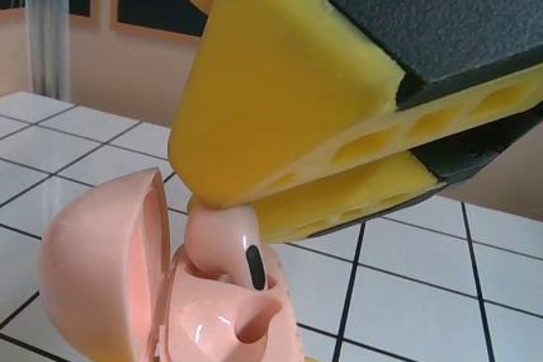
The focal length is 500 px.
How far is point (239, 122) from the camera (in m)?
0.080
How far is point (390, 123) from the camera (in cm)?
7.5
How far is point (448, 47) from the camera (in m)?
0.065
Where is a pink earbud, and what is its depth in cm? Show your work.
Pixel: (226, 244)
Endpoints: (225, 278), (229, 208)
Size in pixels = √((229 - 225)² + (278 - 208)²) = 70 px
True size ≈ 1.2 cm
Distance from the camera = focal length · true size / size in pixels = 500 · 1.2 / 70 = 8.6 cm
